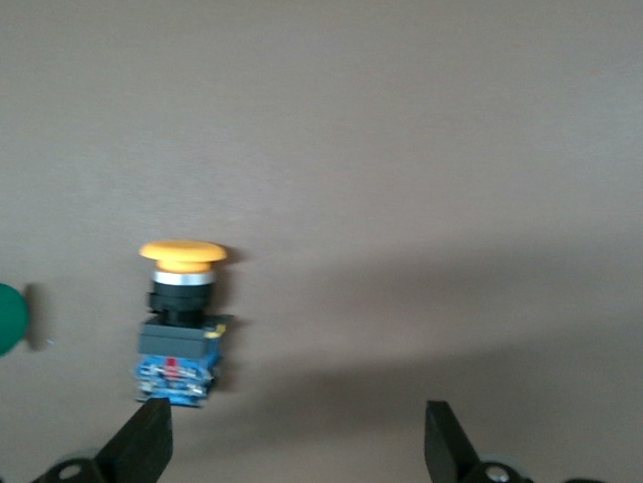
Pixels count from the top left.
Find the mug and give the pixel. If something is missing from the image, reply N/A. N/A
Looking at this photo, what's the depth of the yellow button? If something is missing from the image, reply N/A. 0.210 m
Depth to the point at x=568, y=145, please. 0.227 m
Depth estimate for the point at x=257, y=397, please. 0.237 m
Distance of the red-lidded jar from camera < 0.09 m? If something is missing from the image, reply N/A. N/A
